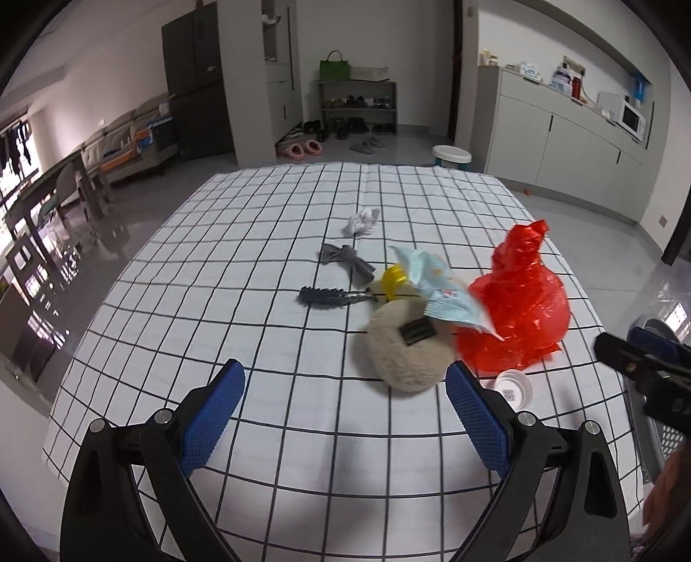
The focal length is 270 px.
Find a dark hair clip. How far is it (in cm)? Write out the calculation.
Position in the image: (332, 298)
Edge pixels: (296, 296), (365, 301)
Span in the image = sqrt((365 - 296)**2 + (301 - 296)**2) = 69 px
True span ~ 6.8 cm
Depth = focal length * true span / span in the image = 270 * 6.8 / 69 = 26.6 cm
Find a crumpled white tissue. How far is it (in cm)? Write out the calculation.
Position in the image: (362, 221)
Edge pixels: (361, 210), (361, 237)
Span in the image = 237 - 210 = 27 px
True span ~ 3.5 cm
Depth = focal length * true span / span in the image = 270 * 3.5 / 27 = 35.0 cm
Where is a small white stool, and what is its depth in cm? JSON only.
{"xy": [451, 155], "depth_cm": 135.4}
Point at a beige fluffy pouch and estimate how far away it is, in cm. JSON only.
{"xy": [405, 349], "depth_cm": 17.8}
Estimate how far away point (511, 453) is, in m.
0.06
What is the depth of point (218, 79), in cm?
166.4
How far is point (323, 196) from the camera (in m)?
0.42
